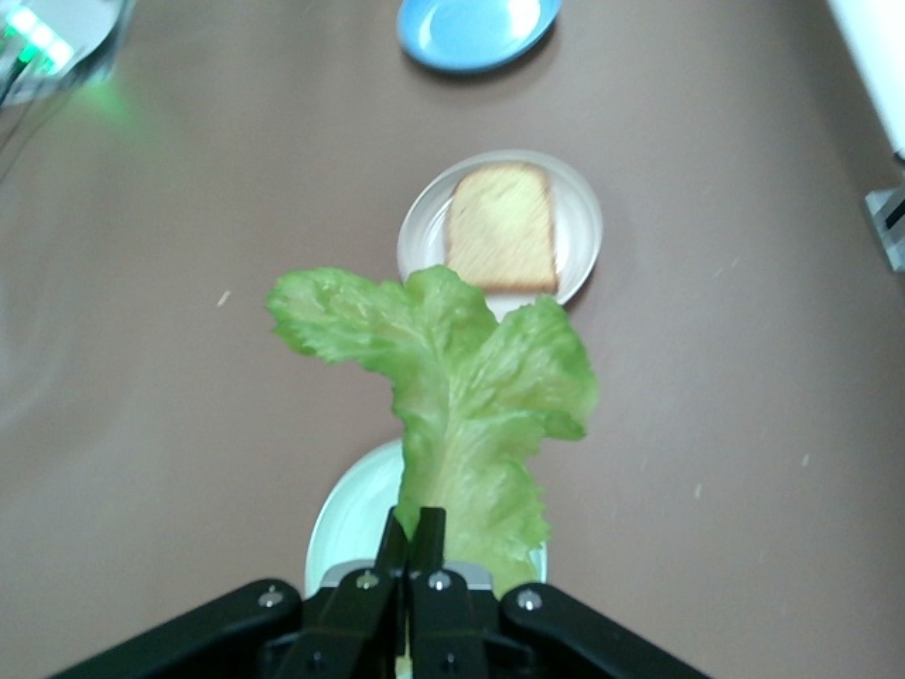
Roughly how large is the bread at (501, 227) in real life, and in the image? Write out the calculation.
Real size: about 10.9 cm
Opposite edges: (444, 227), (553, 227)
Size in pixels = 553 - 444 = 109 px
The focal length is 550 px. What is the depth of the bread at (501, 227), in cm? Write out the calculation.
Depth = focal length * real size / size in pixels = 550 * 10.9 / 109 = 55.0 cm
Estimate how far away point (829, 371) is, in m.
0.457
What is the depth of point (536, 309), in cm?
20.0
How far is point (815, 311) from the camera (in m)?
0.478
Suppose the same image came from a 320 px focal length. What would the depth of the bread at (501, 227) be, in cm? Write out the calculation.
Depth = focal length * real size / size in pixels = 320 * 10.9 / 109 = 32.0 cm
